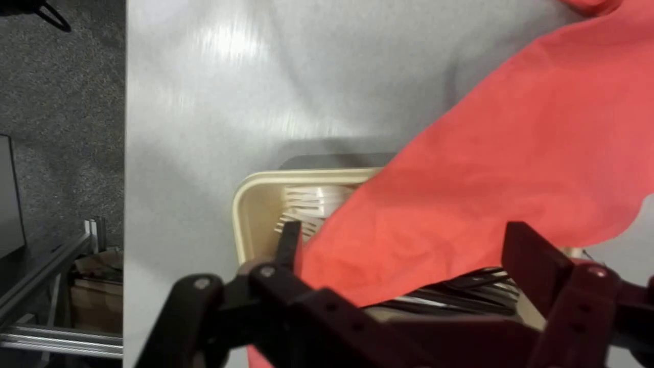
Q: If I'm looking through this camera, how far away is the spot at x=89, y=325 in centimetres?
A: 123.0 cm
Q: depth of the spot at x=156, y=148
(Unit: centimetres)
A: 28.9 cm
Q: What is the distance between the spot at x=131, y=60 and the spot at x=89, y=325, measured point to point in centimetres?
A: 128.3 cm
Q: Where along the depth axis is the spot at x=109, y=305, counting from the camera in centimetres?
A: 119.2 cm
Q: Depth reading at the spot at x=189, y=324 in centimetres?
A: 9.2 cm
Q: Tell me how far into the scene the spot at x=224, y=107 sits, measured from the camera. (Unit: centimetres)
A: 27.3 cm
